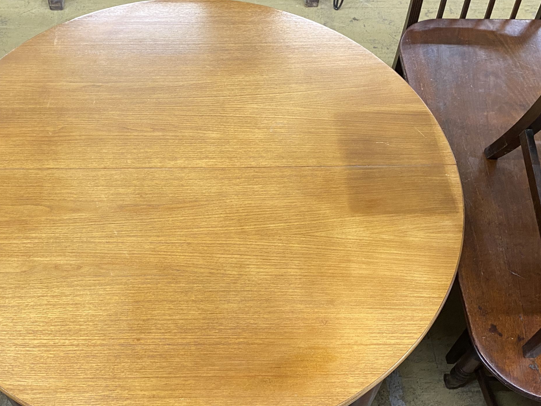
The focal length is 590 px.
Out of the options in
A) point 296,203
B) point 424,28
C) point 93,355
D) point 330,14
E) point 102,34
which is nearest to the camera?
point 93,355

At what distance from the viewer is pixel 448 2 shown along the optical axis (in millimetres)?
3085

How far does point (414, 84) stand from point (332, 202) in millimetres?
727

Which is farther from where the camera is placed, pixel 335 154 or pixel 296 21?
pixel 296 21

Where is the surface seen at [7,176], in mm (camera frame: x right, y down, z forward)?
(-610, -62, 1315)

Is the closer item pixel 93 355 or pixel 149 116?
pixel 93 355

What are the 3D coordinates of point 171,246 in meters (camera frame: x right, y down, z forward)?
(-0.21, 0.09, 1.25)

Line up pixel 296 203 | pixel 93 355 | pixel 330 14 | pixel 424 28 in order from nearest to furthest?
pixel 93 355 < pixel 296 203 < pixel 424 28 < pixel 330 14

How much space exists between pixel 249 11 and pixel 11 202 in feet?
2.99

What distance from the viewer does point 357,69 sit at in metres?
1.64

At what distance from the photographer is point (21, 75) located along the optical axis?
152cm

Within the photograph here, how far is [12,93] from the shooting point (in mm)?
1474

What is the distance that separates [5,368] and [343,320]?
2.13ft

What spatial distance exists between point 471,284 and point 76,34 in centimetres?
125

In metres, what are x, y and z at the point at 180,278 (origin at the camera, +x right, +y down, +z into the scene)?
(-0.18, 0.15, 1.20)

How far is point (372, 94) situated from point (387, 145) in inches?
7.1

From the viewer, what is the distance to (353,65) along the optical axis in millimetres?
1650

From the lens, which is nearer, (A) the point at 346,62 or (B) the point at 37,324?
(B) the point at 37,324

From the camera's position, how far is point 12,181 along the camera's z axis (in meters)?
1.31

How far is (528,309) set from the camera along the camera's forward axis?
1.49 m

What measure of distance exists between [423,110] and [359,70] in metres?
0.21

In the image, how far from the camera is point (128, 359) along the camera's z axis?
1094 millimetres

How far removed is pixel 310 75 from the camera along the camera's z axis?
1.61 meters
